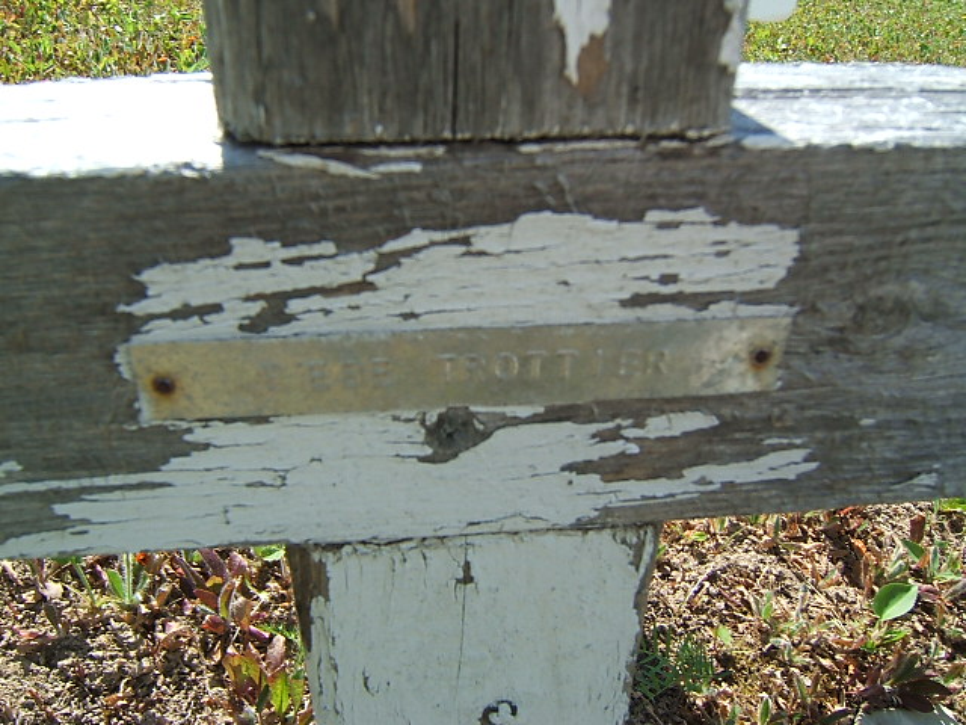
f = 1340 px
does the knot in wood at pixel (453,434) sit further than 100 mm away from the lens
Yep

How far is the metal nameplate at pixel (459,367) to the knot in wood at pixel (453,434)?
17 mm

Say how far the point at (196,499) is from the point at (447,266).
70 mm

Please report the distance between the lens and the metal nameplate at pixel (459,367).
250 mm

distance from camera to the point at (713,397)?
262 mm

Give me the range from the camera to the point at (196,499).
263 mm

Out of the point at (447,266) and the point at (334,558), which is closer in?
The point at (447,266)

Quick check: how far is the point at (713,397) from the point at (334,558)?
87 mm

